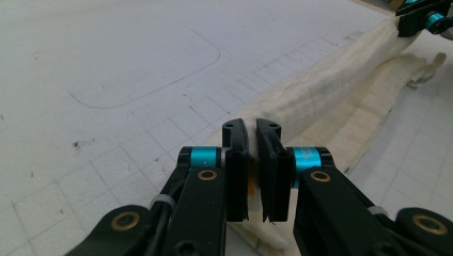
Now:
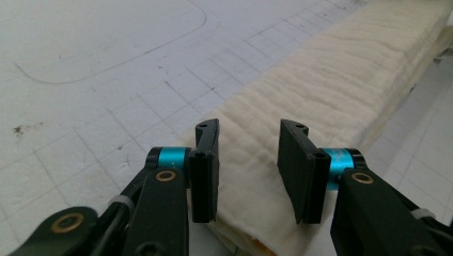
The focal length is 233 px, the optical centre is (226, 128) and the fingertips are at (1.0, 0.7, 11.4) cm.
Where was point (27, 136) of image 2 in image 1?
[83, 149]
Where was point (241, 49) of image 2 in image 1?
[251, 80]
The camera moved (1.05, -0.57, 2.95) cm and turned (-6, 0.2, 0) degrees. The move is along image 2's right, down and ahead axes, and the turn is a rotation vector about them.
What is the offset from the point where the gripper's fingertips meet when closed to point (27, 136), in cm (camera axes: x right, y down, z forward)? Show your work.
In image 1: (83, 149)
Lens distortion: small
Without the rotation = (83, 149) rotated by (6, -0.2, 0) degrees = (82, 125)
Parallax in x = 82 - 27 = 55 px
Pixels from centre = 82 - 226 = -144 px
Depth = (focal length * move right - pixels from centre * move ahead) / parallax = (233 * 1.05 - (-144) * 2.95) / 55 = (244.65 - (-424.8)) / 55 = 669.45 / 55 = 12.2 cm
Right of the camera ≈ -10.6 cm
Down from the camera ≈ 0.4 cm
From the fingertips = (right, down, depth) - fingertips = (-10.6, 0.4, 12.2) - (1.0, 0.7, 11.4) = (-11.6, -0.3, 0.8) cm
Between the fingers? no
